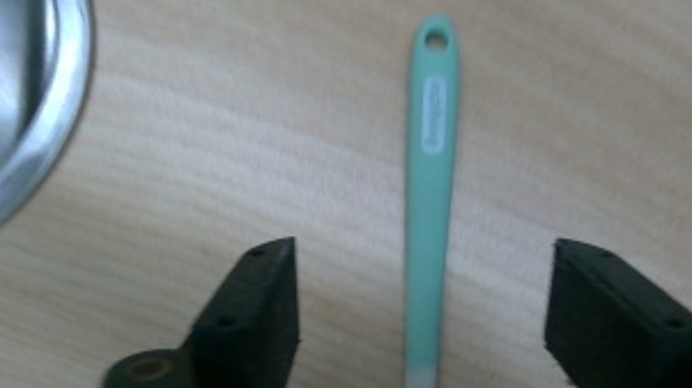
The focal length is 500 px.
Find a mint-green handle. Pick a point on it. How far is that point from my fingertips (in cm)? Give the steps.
Where the fingertips would meet: at (420, 272), depth ≈ 11.2 cm
Mint-green handle: at (433, 86), depth ≈ 15.6 cm
Forward = object depth - fingertip depth = 15.6 - 11.2 = 4.4 cm
Right of the fingertips ≈ 0.8 cm
Down from the fingertips ≈ -5.5 cm
Total distance = √(forward² + right² + down²) = √(4.4² + 0.8² + (-5.5)²) = 7.1 cm
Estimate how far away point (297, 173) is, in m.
0.157
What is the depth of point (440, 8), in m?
0.162
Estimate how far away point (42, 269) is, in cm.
15.3
